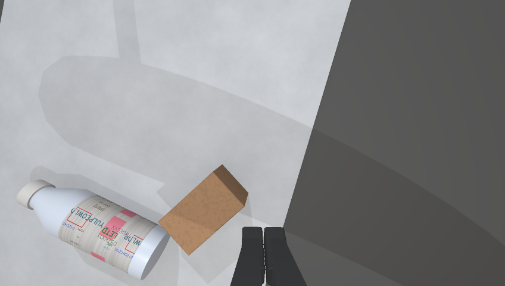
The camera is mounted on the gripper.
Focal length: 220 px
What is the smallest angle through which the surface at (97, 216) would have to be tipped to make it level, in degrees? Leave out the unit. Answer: 51
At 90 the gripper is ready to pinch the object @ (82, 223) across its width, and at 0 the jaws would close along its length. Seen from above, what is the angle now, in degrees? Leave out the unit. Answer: 24
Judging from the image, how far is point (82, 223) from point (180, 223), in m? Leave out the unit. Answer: 0.10
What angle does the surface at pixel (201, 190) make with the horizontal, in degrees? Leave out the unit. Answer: 0
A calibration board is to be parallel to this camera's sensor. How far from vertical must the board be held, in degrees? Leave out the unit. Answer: 85
